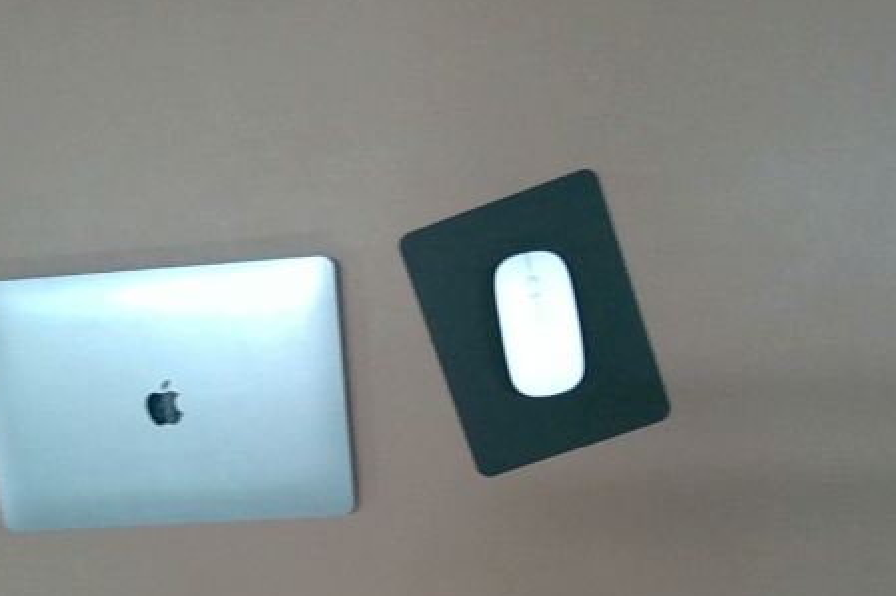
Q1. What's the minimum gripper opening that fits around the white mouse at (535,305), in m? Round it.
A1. 0.06 meters.

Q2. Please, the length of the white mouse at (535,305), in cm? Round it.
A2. 11 centimeters.

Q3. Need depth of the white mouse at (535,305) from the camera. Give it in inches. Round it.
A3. 23 inches.

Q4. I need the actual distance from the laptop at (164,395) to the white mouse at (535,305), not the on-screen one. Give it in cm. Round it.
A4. 31 centimeters.

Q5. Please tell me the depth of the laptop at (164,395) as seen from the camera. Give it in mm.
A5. 633 millimeters.

